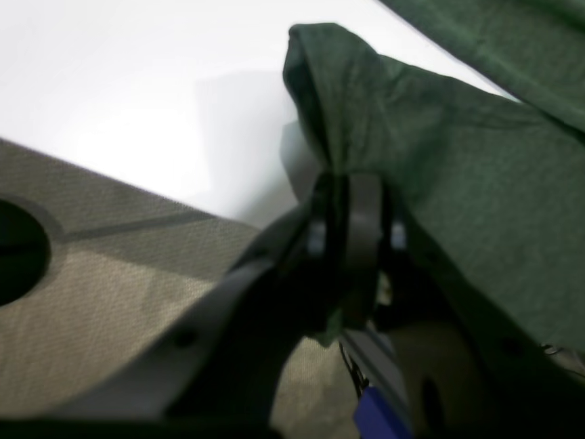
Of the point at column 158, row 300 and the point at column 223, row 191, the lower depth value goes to the point at column 223, row 191.
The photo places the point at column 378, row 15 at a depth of 16.6 cm.
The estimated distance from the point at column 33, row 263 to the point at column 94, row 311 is 14.2 cm.
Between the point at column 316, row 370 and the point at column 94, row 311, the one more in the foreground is the point at column 94, row 311.
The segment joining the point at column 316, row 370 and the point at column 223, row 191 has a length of 92.7 cm.
